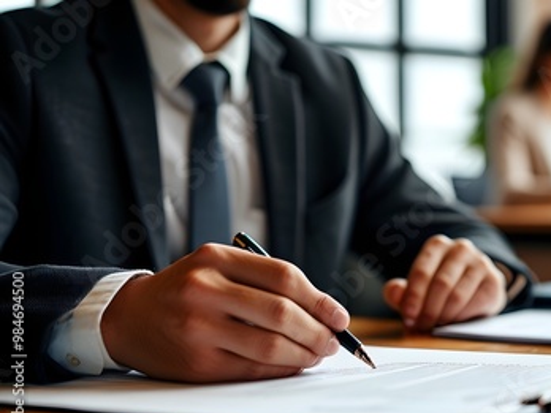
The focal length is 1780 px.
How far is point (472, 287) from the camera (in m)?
1.616
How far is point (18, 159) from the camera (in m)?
1.708
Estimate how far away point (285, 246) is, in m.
1.844
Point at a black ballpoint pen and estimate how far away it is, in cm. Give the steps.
Pixel: (339, 336)
Edges: (236, 233), (376, 367)
Span in the image = √((376 − 236)² + (367 − 233)²) = 194 px
Actual span ≈ 14.3 cm
Depth = focal length × actual span / span in the image = 1780 × 14.3 / 194 = 131.2 cm
